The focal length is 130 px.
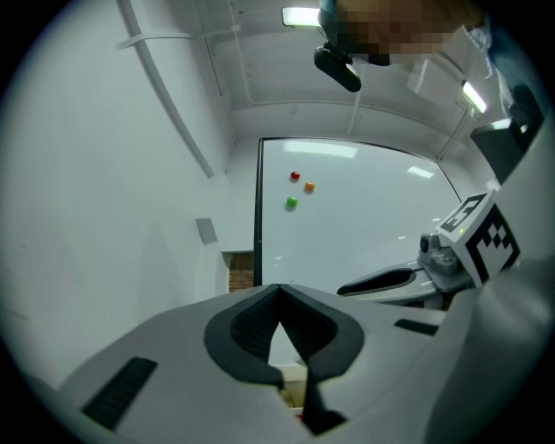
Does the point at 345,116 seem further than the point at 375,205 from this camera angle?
Yes

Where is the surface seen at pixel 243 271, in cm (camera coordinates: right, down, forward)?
(-29.9, 43.1, 106.0)

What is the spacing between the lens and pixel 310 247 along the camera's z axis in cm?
29.6

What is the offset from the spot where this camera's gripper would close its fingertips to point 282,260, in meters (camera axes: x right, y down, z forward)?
(0.001, 0.033, 0.174)

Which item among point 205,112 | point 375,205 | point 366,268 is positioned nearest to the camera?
point 366,268

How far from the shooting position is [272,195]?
1.183 feet

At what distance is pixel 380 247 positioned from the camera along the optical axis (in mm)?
289

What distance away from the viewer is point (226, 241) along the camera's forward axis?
105.7 centimetres

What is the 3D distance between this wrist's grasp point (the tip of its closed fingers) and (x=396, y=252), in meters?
0.358

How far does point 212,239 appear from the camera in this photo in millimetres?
980

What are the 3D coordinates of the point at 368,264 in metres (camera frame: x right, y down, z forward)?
(0.220, 0.103, 0.273)

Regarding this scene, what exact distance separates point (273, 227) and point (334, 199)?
0.626 feet

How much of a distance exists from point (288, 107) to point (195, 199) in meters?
1.591

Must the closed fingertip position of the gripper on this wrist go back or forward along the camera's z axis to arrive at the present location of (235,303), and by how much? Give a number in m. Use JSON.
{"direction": "back", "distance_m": 0.043}

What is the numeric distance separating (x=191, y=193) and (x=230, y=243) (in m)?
0.505

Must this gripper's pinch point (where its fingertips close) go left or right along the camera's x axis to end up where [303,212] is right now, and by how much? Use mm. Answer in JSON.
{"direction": "right", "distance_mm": 59}

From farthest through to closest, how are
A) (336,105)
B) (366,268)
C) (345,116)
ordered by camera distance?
(345,116) > (336,105) > (366,268)

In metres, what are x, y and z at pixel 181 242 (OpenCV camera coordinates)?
(-0.639, 0.137, 0.747)

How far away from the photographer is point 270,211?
0.339 meters

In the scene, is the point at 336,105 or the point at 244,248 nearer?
the point at 244,248

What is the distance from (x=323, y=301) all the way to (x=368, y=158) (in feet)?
1.957

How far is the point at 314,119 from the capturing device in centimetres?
151.5

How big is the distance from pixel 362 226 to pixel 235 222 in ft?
3.332

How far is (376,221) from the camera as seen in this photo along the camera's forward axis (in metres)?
0.322

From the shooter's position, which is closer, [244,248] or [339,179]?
[339,179]

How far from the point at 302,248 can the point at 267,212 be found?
0.419ft

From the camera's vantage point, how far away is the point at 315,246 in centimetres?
29.6
